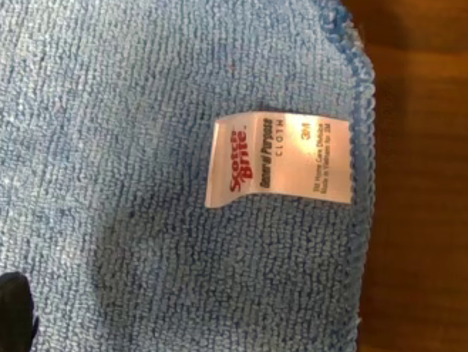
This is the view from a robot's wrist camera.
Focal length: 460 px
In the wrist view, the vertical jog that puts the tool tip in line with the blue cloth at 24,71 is 4cm up.
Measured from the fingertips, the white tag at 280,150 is 4cm away.
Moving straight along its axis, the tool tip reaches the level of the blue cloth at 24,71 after 5cm.
